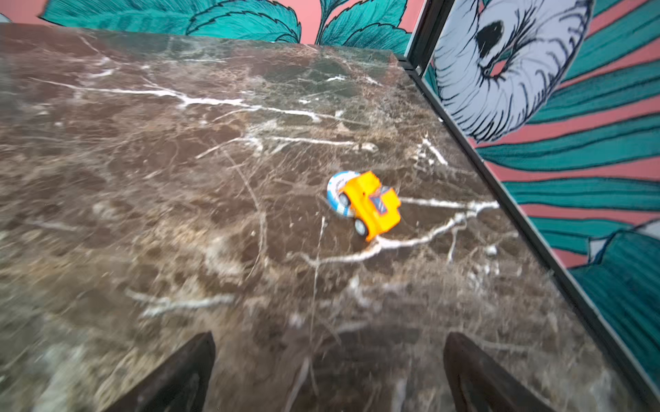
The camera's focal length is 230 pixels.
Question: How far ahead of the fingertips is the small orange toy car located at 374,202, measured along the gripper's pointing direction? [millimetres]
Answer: 83 mm

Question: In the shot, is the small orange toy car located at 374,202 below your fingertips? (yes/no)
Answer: no

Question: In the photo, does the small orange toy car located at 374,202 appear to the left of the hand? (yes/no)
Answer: no

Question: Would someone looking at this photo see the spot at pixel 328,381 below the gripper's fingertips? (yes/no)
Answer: yes

